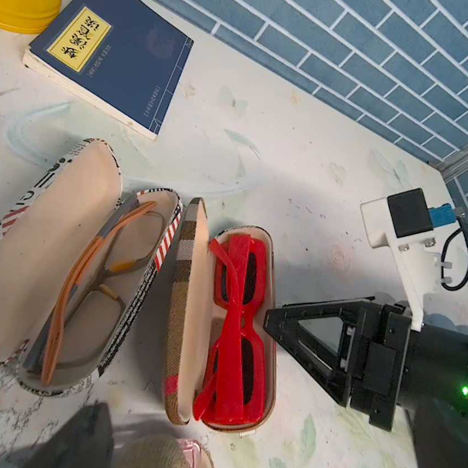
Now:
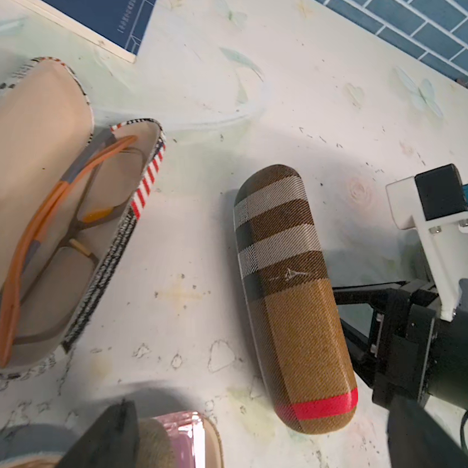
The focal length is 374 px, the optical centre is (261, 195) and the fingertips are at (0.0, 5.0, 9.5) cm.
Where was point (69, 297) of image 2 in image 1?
[99, 332]
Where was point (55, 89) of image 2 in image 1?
[96, 162]
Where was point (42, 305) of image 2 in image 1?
[75, 338]
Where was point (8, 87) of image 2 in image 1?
[66, 161]
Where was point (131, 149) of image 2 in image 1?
[152, 213]
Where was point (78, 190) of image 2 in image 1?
[107, 244]
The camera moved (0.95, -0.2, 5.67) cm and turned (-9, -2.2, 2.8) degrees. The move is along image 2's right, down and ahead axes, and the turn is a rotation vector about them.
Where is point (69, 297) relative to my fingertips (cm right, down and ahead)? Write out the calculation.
Match in image 1: (99, 332)
Lens distortion: small
With the camera's turn undone = (99, 332) rotated by (9, 2.2, -2.8) degrees = (128, 274)
Shift in x = 128 − 69 = 59 px
Pixels from centre = 128 − 261 = -133 px
Depth = (focal length × move right − pixels from centre × move ahead) ÷ shift = (374 × 0.95 − (-133) × 5.67) ÷ 59 = (355.3 − (-754.11)) ÷ 59 = 1109.41 ÷ 59 = 18.8 cm
Right of the camera ≈ -9.6 cm
Down from the camera ≈ 4.8 cm
From the fingertips = (right, down, depth) − fingertips = (-9.6, 4.8, 18.8) − (0.0, 5.0, 9.5) = (-9.6, -0.2, 9.3) cm
Between the fingers? no
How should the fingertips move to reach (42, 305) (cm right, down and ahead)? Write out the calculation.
Match in image 1: (75, 338)
Lens distortion: small
With the camera's turn undone = (75, 338) rotated by (9, 2.2, -2.8) degrees = (106, 280)
Shift in x = 106 − 42 = 64 px
Pixels from centre = 106 − 261 = -155 px
Depth = (focal length × move right − pixels from centre × move ahead) ÷ shift = (374 × 0.95 − (-155) × 5.67) ÷ 64 = (355.3 − (-878.85)) ÷ 64 = 1234.15 ÷ 64 = 19.3 cm
Right of the camera ≈ -11.3 cm
Down from the camera ≈ 5.3 cm
From the fingertips = (right, down, depth) − fingertips = (-11.3, 5.3, 19.3) − (0.0, 5.0, 9.5) = (-11.3, 0.3, 9.8) cm
Between the fingers? no
